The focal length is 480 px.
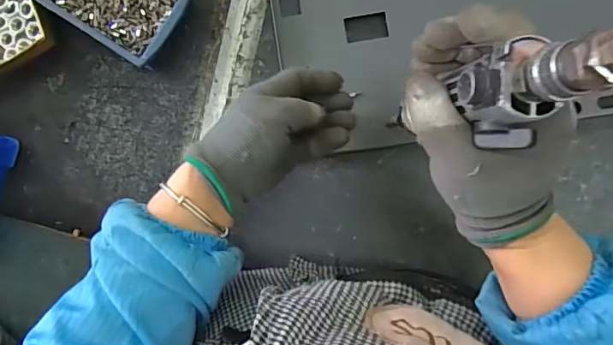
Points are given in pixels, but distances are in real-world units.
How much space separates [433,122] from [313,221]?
22.7 centimetres

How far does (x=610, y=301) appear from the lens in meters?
0.296

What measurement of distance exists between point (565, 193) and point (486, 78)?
0.298m

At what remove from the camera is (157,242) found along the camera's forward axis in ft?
1.039

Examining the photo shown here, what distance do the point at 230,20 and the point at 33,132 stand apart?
23.6cm

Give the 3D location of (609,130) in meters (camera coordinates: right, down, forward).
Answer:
(0.281, -0.041, 0.497)

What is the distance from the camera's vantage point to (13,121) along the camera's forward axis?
46.9cm

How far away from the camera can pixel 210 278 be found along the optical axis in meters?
0.341

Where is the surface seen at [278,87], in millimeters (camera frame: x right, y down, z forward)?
(-24, -71, 400)

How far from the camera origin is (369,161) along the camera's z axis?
19.04 inches

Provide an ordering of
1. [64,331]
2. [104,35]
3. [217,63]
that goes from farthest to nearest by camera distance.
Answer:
[217,63] > [104,35] > [64,331]

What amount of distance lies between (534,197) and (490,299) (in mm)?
100

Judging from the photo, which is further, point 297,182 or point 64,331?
point 297,182

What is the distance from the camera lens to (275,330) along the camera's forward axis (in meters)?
0.233

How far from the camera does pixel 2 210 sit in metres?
0.463

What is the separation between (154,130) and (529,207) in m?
0.336

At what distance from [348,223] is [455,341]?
19.2cm

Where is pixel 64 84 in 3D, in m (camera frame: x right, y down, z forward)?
(-0.252, -0.091, 0.469)

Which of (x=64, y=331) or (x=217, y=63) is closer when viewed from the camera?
(x=64, y=331)

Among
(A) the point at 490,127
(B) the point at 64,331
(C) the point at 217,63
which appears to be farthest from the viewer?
(C) the point at 217,63

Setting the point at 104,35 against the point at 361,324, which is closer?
the point at 361,324

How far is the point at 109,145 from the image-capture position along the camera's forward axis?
47.0 cm

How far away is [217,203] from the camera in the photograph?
0.354 m
